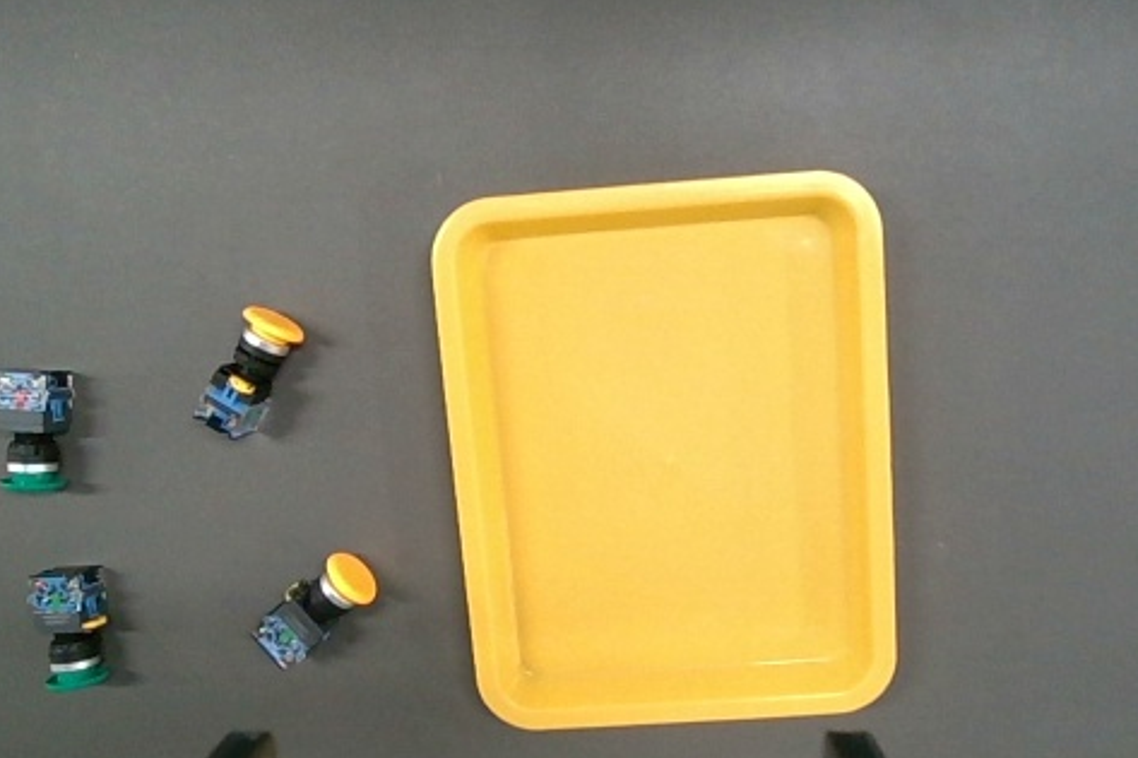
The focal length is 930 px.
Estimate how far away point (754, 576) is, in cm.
60.4
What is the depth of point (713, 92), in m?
0.561
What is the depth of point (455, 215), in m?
0.547
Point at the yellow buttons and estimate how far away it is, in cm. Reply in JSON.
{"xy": [253, 371], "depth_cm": 57.5}
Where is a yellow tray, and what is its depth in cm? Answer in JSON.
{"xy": [672, 482], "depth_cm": 59.8}
